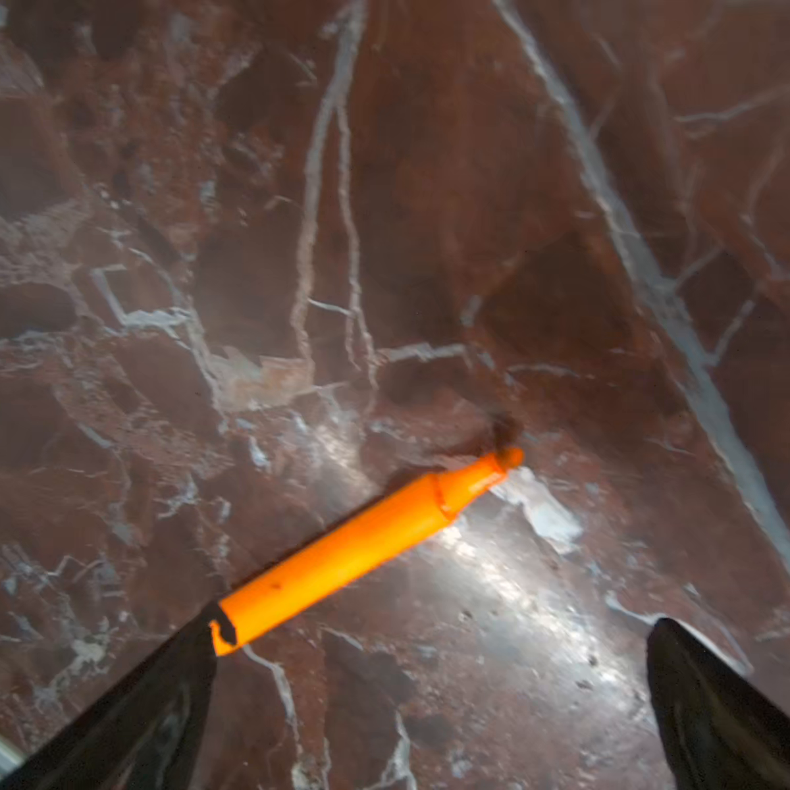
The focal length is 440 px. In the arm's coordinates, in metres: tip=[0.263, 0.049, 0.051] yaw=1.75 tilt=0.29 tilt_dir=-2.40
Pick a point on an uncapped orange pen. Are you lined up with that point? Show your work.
Uncapped orange pen: pixel (348, 540)
Where the gripper would land: (449, 533)
Error right in the picture ~ -0.031 m
Error up in the picture ~ -0.001 m
Picture right, in the arm's axes = (cos(yaw), sin(yaw)) = (cos(1.75), sin(1.75)) = (-0.178, 0.984)
Picture up, in the arm's axes = (-sin(yaw), cos(yaw)) = (-0.984, -0.178)
Move = error right * picture right + error up * picture up = -0.031 * (-0.178, 0.984) + (-0.001) * (-0.984, -0.178) = (0.007, -0.030) m
New position = tip + move = (0.263, 0.049) + (0.007, -0.030) = (0.270, 0.019) m
Distance to move = sqrt(0.007**2 + (-0.030)**2) = 0.031 m
Lined up (within 0.02 m)? 0.031 >= 0.02, so no
